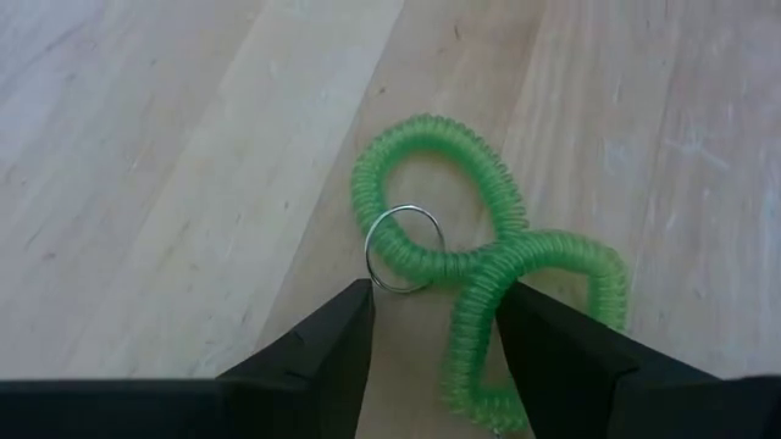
From the wrist cam's viewpoint, getting the tool on the green spring keychain at pixel (489, 264) means going up.
The green spring keychain at pixel (489, 264) lies to the gripper's right.
The side offset from the fingertips to the green coil at pixel (470, 354) works out to 0.008 meters to the right.
The TCP, moving up or down in the tool frame to center on the green coil at pixel (470, 354), needs to go 0.006 meters down.
